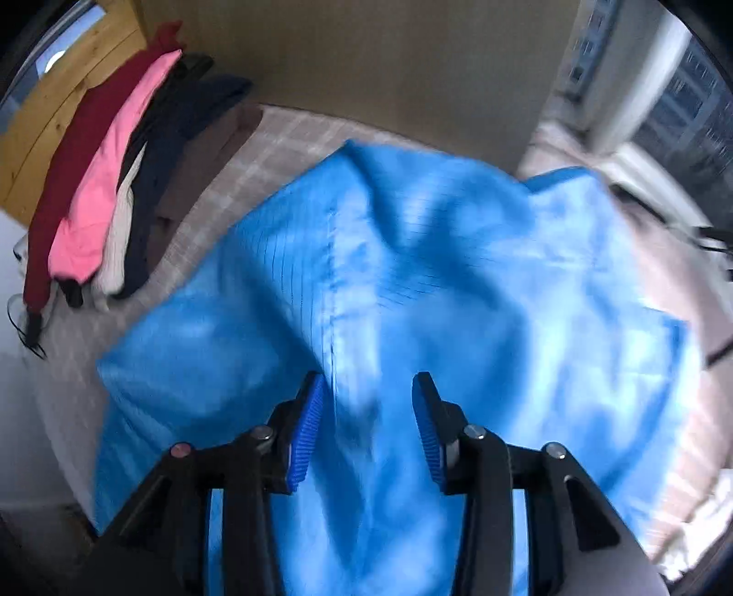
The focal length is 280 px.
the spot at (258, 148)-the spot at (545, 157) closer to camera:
The spot at (545, 157).
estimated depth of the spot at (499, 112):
16 cm.
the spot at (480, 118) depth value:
18 cm.
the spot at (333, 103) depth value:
24 cm.
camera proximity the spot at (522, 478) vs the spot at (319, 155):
The spot at (522, 478).
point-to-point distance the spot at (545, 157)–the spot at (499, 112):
11 cm.
